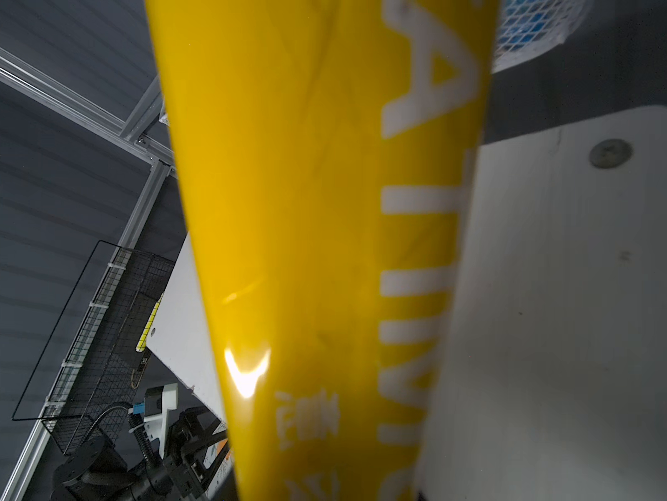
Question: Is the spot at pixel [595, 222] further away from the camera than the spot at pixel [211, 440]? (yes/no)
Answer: Yes.

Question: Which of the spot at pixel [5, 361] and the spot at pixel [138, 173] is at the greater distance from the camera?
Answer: The spot at pixel [138, 173].

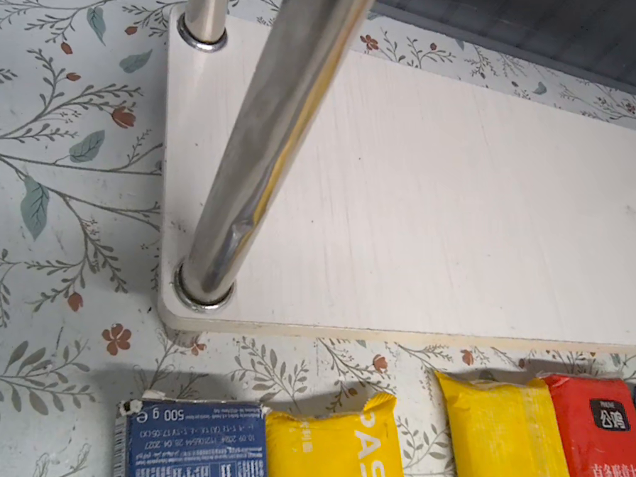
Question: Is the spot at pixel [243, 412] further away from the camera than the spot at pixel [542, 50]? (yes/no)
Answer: No.

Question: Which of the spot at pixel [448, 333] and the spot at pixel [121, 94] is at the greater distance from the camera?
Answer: The spot at pixel [121, 94].

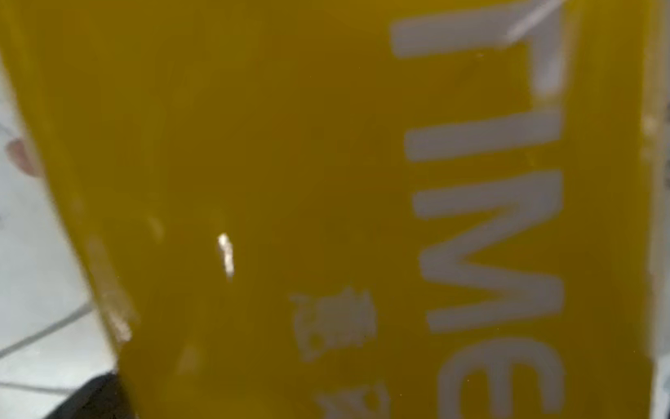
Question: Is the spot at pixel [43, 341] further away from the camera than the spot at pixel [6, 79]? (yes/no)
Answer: Yes.

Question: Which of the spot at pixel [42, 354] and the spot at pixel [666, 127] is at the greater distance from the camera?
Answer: The spot at pixel [42, 354].

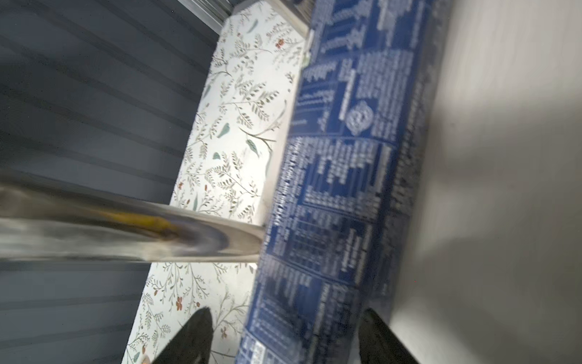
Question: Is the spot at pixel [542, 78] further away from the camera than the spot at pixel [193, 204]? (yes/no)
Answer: No.

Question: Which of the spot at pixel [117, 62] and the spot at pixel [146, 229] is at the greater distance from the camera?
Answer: The spot at pixel [117, 62].

